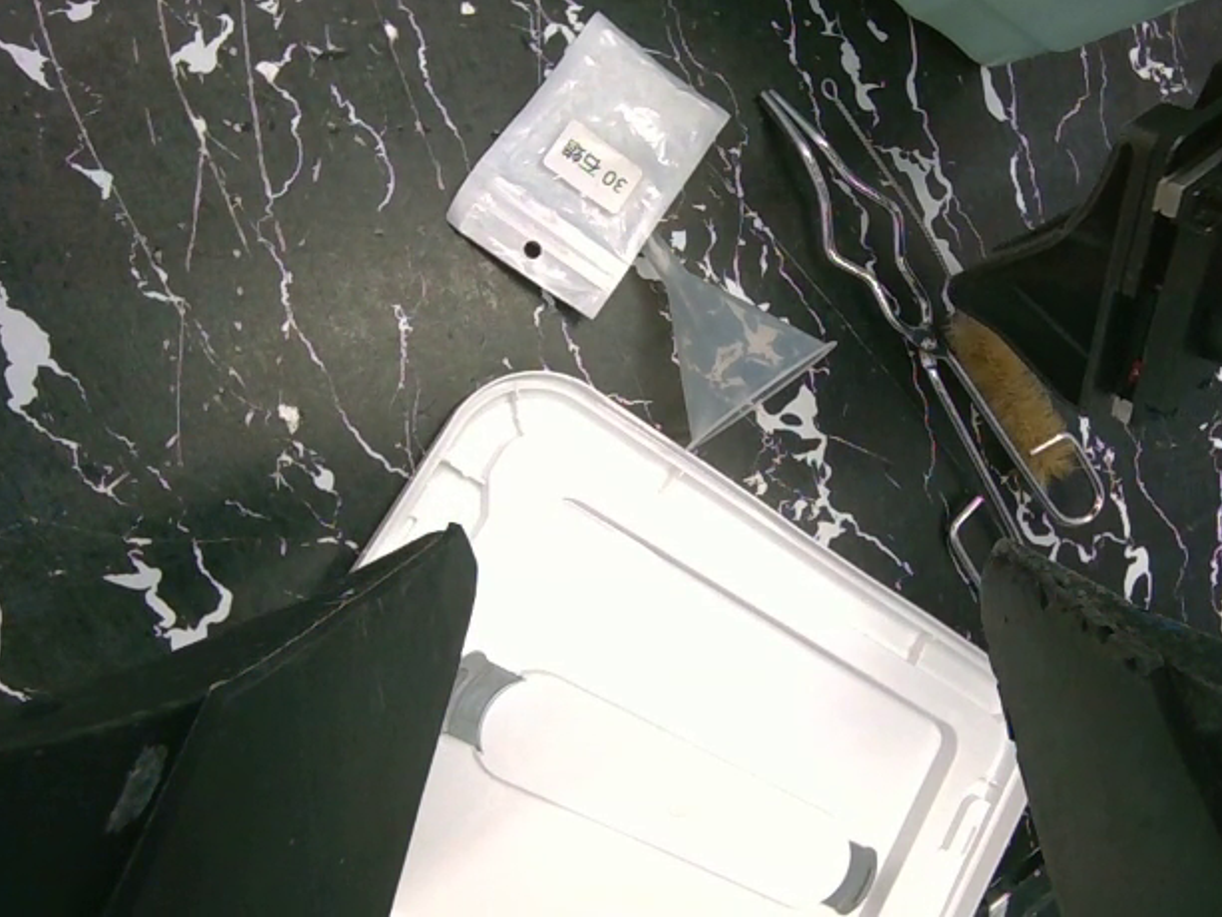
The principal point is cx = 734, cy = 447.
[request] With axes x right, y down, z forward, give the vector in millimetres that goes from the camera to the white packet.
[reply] [-55, -87, 291]
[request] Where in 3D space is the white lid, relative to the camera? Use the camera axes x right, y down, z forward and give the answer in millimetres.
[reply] [-2, 117, 330]
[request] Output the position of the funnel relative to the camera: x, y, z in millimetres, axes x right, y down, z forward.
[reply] [5, -35, 328]
